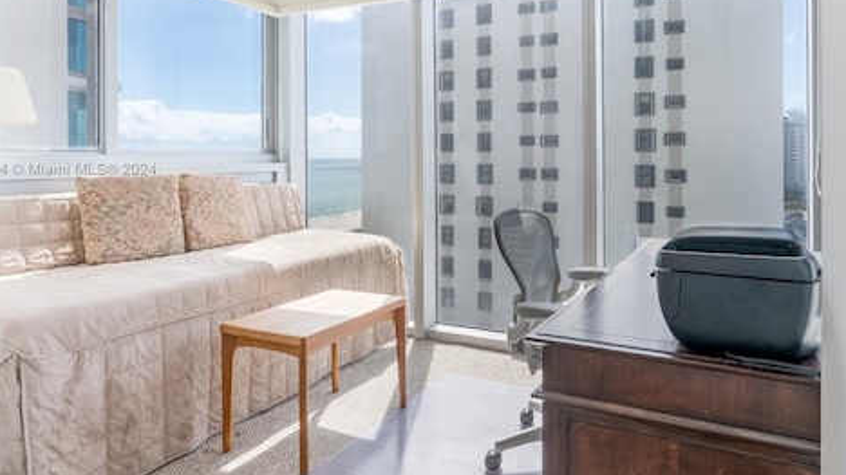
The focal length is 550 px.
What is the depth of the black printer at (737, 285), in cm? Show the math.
Opposite edges: (656, 291), (821, 291)
True size ≈ 30.9 cm
Apparent size = 821 - 656 = 165 px
Depth = focal length * true size / apparent size = 550 * 30.9 / 165 = 103.0 cm
